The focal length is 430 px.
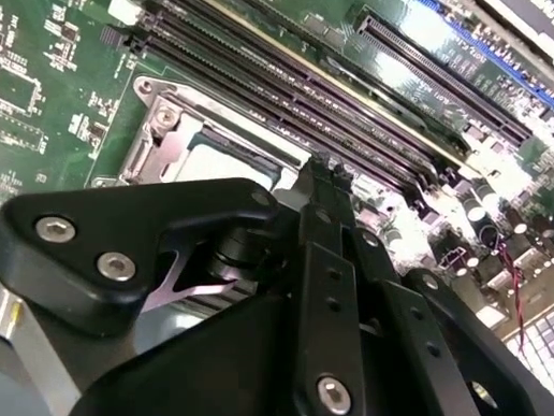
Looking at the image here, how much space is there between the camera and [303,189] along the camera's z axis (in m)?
0.144

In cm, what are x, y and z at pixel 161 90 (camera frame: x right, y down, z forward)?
(-4.6, -4.7, 17.3)

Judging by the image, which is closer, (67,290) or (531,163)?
(67,290)

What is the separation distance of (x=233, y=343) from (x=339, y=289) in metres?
0.026

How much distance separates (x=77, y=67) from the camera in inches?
6.72

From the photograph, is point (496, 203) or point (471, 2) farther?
point (496, 203)

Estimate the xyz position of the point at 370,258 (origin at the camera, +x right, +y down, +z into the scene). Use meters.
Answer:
(0.025, 0.014, 0.113)

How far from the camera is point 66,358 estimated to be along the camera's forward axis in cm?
6.6

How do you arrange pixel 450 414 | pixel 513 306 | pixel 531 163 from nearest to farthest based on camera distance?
pixel 450 414
pixel 531 163
pixel 513 306

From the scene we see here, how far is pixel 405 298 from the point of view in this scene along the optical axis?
0.094 m

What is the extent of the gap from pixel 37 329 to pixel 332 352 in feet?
0.158

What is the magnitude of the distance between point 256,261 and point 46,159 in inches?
5.33

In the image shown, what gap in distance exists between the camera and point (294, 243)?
0.107 metres

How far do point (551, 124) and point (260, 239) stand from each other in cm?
15.3

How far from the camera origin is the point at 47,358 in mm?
68

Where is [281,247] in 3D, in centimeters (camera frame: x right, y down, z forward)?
(0.1, 1.0, 11.0)

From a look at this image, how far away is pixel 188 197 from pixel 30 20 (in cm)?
11.5

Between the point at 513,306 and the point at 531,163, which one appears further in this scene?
the point at 513,306

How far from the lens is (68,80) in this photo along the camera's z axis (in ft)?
0.570

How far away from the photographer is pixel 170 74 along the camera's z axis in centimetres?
17.2

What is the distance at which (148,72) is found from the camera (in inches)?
6.76

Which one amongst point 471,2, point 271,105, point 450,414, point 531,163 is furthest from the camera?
point 531,163

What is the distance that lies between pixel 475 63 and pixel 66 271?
16.6 cm
